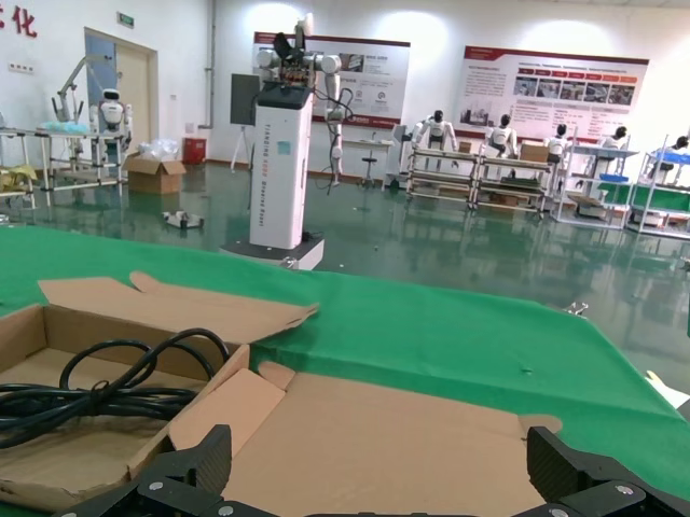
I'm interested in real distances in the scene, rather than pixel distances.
distance from point (x=617, y=158) to point (x=509, y=64) is roughly 1.98m
The estimated depth of point (x=617, y=158) from the camera is 5.54m.
A string stretched from point (x=138, y=111) to point (x=291, y=156) would measure 4.54m.
Measured from the camera, point (x=291, y=156) is 2.53m away.
Between point (x=138, y=111) and point (x=134, y=439), the lens is nearest to point (x=134, y=439).
The z-distance from the camera to point (x=509, y=64) is 5.98m.
